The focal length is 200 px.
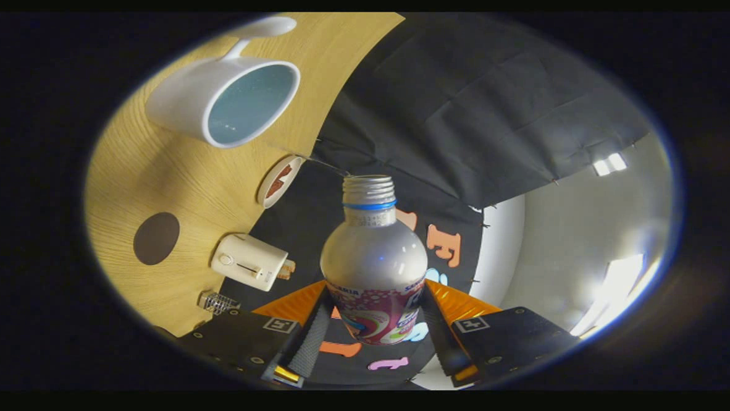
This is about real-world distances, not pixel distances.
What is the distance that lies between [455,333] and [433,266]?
1030 millimetres

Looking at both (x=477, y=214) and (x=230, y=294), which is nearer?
(x=230, y=294)

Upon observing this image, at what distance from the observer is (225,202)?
0.299 metres

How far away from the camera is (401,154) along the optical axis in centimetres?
93.0

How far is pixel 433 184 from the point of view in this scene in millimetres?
1060

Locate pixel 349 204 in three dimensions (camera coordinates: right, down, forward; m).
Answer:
(-0.008, -0.001, 0.105)

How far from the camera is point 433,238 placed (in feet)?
3.415

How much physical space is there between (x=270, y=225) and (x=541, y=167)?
132.3cm

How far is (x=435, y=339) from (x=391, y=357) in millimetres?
1016

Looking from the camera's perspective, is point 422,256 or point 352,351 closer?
point 422,256

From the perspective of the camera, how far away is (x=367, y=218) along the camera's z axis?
10.4 centimetres

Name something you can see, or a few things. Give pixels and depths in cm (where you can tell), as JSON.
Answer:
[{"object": "small round dish", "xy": [280, 180]}, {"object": "clear plastic bottle", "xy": [373, 263]}, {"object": "dark round coaster", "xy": [155, 238]}, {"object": "cream toaster", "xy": [250, 262], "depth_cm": 40.8}, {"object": "white cup", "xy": [231, 102]}, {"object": "small wire rack", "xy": [218, 302]}]

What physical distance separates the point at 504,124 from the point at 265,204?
0.932 meters

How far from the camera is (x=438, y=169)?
3.127 ft

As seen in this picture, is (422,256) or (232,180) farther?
(232,180)

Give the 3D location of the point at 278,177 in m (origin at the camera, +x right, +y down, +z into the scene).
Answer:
(-0.231, -0.088, 0.504)

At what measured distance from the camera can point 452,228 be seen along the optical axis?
111.4 cm

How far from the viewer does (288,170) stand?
556 mm
